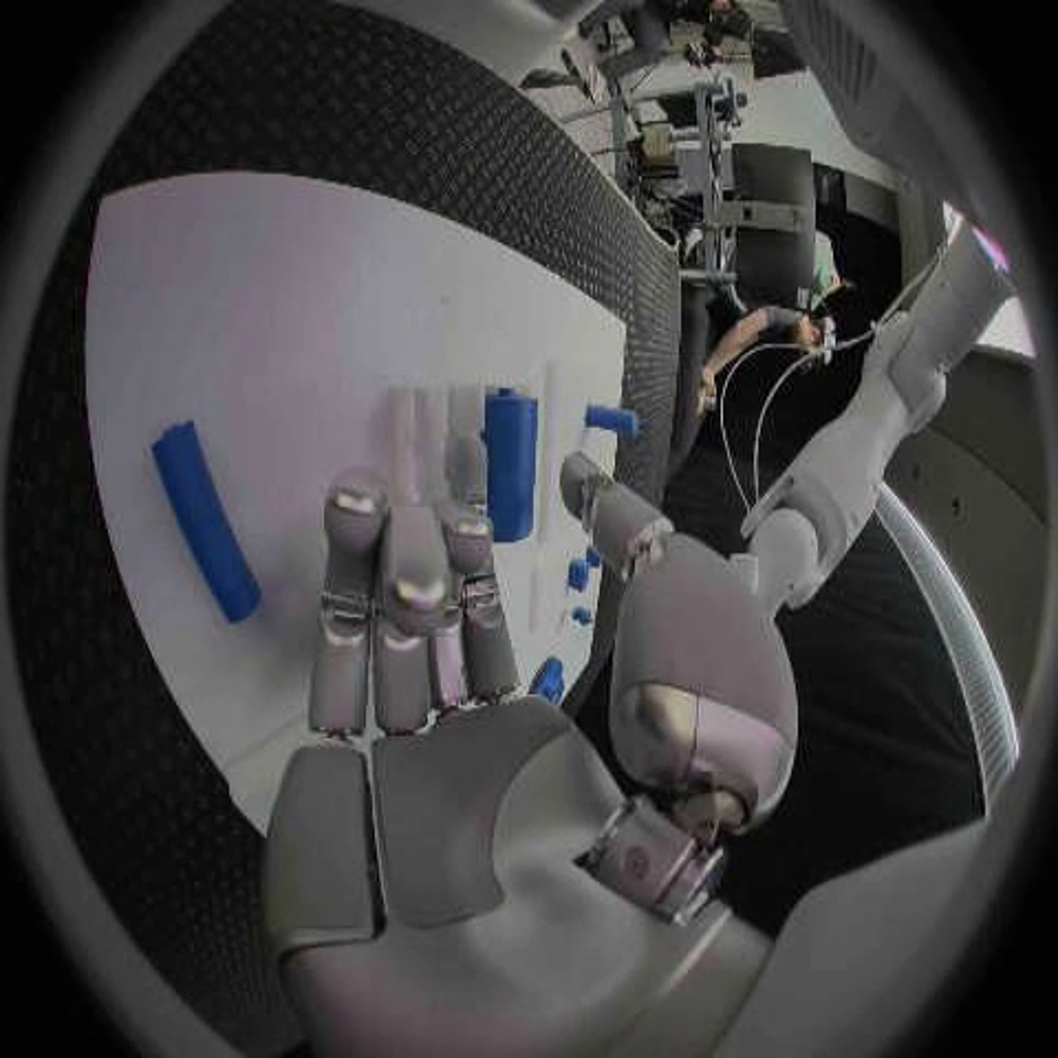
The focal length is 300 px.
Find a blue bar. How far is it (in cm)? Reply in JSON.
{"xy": [510, 461], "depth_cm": 13.6}
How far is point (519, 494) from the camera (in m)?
0.143
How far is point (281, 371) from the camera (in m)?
0.072
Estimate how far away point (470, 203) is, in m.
0.110
